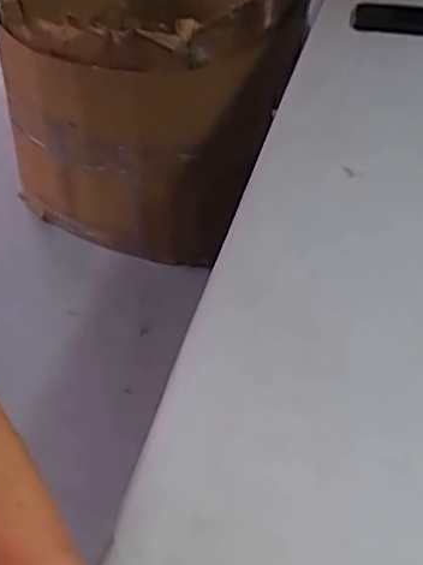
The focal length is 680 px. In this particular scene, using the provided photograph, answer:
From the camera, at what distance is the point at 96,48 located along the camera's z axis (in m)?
1.384

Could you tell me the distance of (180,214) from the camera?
1.626 m

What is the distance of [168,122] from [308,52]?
1.415ft

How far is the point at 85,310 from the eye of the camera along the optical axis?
154.4 centimetres

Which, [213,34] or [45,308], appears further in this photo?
[45,308]

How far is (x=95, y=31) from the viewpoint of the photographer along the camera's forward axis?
4.428ft

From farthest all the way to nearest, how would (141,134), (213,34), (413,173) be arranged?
(141,134) → (213,34) → (413,173)

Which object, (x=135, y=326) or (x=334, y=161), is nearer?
(x=334, y=161)

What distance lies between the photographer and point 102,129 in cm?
156.7

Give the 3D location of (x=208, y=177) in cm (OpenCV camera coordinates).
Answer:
(-0.7, -23.7, 154.5)

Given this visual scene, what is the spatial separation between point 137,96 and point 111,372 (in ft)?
1.998

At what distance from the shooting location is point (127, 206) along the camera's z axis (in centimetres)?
165.8

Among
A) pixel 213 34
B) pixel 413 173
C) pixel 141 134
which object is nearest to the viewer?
pixel 413 173

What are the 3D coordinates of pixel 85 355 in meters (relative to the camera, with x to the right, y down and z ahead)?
(-0.279, 0.161, 1.502)

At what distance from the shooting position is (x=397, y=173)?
28.53 inches

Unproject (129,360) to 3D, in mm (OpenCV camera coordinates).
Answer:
(-179, 168, 1472)

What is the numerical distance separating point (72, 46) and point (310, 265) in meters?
0.907

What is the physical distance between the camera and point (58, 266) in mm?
1581

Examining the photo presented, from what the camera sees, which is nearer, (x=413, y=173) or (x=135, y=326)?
(x=413, y=173)

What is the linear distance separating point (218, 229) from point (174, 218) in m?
0.110

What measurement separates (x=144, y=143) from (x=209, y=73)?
0.241 m

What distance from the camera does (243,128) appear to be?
144.3 cm

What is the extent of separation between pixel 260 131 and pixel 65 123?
18.31 inches
